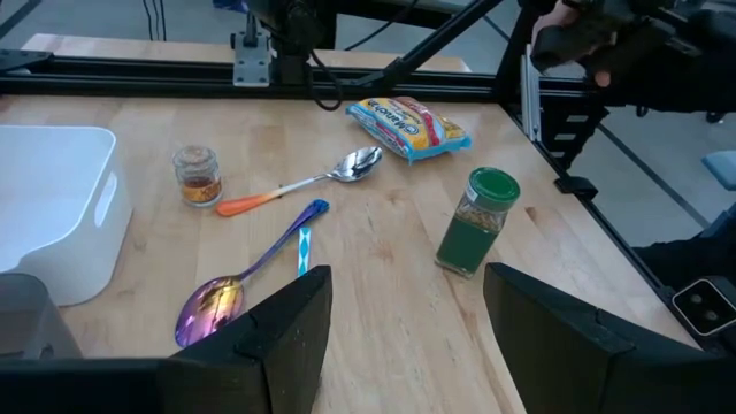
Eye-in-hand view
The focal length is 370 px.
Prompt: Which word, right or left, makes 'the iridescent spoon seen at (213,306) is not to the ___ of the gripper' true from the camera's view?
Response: right

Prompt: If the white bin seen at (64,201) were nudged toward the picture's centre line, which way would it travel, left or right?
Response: right

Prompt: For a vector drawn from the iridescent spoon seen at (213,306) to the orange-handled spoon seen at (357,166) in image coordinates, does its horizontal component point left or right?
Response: right

